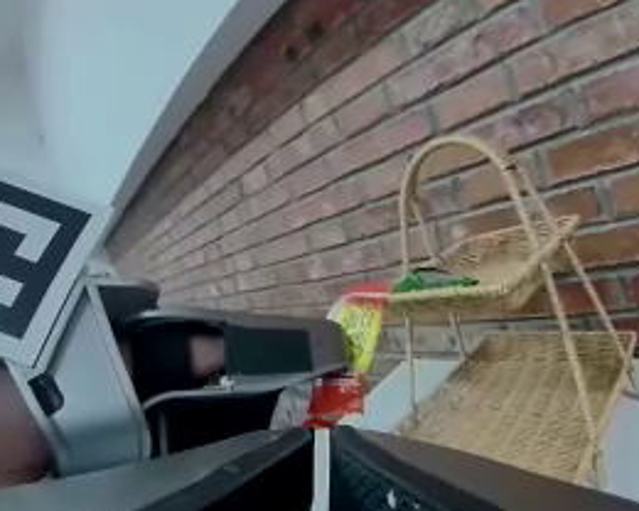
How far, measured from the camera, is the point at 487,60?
424 mm

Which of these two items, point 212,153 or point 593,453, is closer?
point 593,453

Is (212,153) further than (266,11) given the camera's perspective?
Yes

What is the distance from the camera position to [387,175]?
60.1 cm

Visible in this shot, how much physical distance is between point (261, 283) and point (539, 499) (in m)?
0.957

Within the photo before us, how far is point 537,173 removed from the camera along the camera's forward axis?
1.415 feet

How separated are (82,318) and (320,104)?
0.626 meters

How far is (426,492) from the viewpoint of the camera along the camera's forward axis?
0.071 meters

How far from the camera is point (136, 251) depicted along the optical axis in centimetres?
182.5

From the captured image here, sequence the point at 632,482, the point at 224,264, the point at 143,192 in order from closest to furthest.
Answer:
the point at 632,482
the point at 224,264
the point at 143,192

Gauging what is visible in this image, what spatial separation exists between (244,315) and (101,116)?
134.5 cm

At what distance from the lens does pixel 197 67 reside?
0.676 metres

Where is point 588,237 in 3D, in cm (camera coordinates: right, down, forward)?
(33.7, -2.3, 40.8)

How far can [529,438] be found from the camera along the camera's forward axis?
34.6 cm

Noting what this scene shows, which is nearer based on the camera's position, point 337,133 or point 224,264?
point 337,133

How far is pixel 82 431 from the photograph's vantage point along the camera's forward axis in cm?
8.7

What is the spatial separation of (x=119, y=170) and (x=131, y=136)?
0.776ft

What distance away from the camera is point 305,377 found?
0.161 m

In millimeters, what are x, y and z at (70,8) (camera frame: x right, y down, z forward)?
(-979, -970, 1137)

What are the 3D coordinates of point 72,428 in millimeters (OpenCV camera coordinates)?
(-67, 47, 85)

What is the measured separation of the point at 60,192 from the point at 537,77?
490mm

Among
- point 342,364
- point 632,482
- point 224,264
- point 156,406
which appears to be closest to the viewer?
point 156,406

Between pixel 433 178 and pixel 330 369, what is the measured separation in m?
0.441
